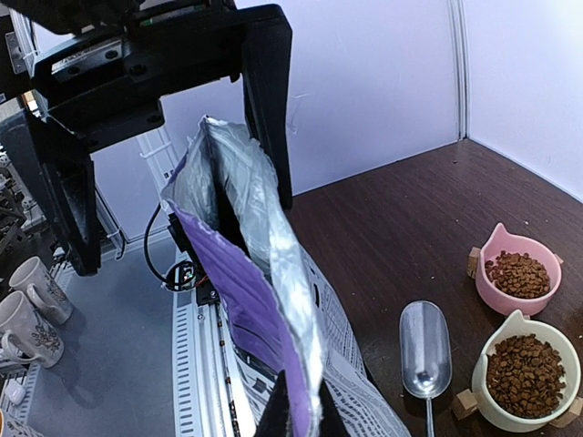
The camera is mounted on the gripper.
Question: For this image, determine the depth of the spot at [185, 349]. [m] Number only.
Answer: 0.426

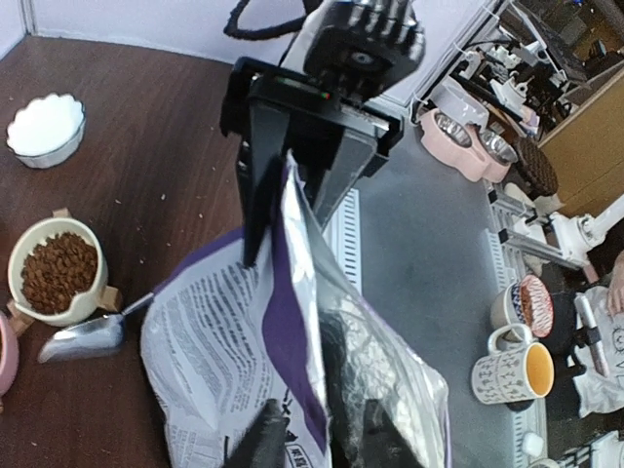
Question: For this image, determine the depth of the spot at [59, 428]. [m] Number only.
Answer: 0.256

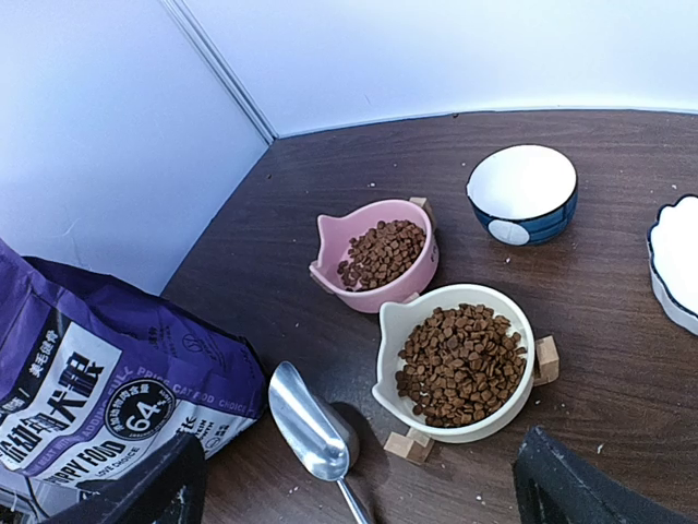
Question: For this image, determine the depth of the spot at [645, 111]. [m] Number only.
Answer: 0.384

